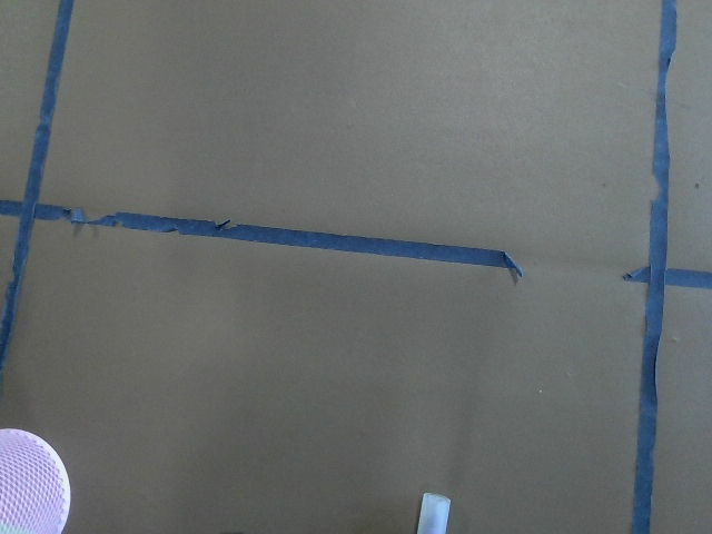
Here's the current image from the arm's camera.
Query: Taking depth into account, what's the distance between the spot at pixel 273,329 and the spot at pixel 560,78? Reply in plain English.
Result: That's roughly 24.1 centimeters.
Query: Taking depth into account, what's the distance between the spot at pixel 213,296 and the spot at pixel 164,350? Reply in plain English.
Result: That's roughly 4.5 centimeters.
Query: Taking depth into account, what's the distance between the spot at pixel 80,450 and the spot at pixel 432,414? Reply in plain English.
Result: That's roughly 21.8 centimeters.
